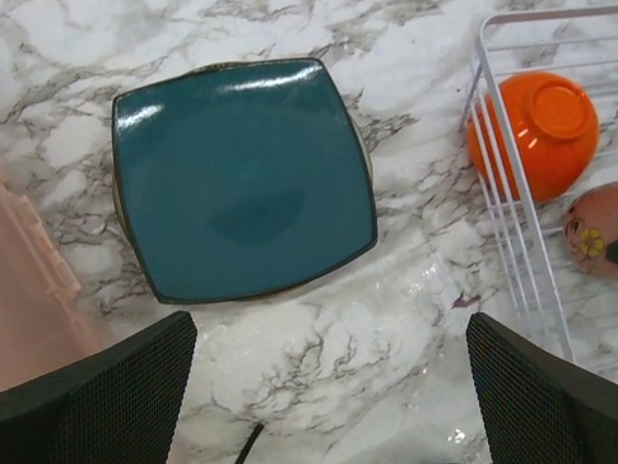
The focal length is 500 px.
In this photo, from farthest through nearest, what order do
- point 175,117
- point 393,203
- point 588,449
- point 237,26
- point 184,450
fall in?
point 237,26 → point 393,203 → point 175,117 → point 184,450 → point 588,449

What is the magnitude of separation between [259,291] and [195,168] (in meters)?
0.11

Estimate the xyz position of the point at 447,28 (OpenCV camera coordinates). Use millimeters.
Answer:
(136, -198, 485)

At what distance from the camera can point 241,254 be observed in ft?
1.24

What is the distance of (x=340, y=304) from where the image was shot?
0.41m

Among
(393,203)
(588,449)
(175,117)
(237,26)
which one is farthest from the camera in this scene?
(237,26)

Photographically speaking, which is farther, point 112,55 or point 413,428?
point 112,55

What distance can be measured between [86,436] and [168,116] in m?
0.34

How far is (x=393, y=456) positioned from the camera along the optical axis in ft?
1.24

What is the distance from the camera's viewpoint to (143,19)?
0.47 metres

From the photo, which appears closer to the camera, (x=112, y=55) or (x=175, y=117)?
(x=175, y=117)

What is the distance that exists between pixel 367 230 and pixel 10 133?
11.95 inches

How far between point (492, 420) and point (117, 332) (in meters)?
0.34

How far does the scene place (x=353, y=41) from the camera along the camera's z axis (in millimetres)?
475

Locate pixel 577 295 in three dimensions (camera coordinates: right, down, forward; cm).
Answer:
(23.8, 5.6, 42.0)

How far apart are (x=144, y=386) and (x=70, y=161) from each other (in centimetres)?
36.2

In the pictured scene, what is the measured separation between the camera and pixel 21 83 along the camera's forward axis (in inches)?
17.53

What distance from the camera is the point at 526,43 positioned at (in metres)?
0.48

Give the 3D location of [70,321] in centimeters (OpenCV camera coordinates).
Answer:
(-13.0, 4.9, 28.0)

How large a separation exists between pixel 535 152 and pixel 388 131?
5.18 inches

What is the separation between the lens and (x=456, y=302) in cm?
41.3

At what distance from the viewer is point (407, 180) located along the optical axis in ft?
1.44

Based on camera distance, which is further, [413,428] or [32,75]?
[32,75]
